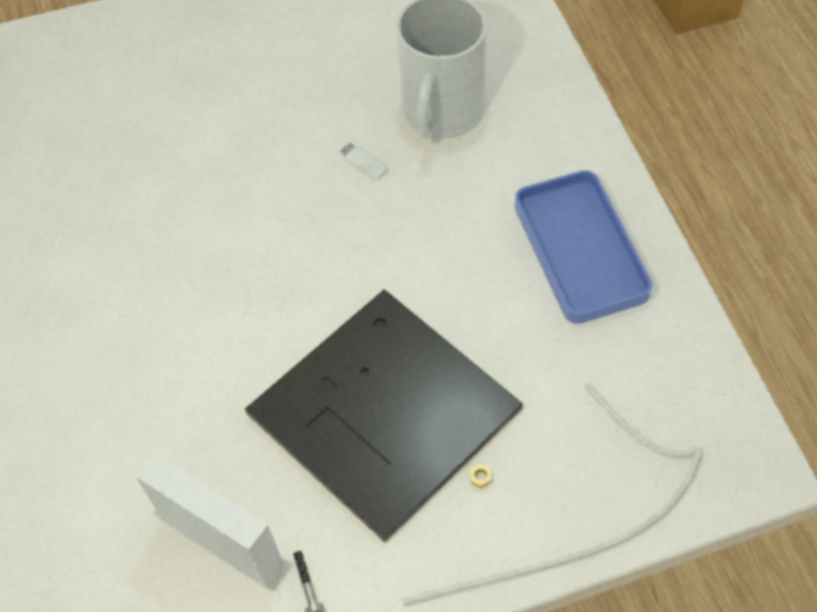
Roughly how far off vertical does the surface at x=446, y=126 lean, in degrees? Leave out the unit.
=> 1
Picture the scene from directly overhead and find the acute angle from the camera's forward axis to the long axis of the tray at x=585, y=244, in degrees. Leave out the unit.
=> 14
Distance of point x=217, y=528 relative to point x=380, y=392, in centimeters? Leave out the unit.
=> 19.5
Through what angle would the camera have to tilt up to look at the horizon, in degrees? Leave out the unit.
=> 58
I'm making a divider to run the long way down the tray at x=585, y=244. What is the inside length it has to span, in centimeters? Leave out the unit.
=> 13.8
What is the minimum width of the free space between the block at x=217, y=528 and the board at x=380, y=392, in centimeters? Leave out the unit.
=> 6.5
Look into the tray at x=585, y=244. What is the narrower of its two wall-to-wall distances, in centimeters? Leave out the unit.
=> 7.4
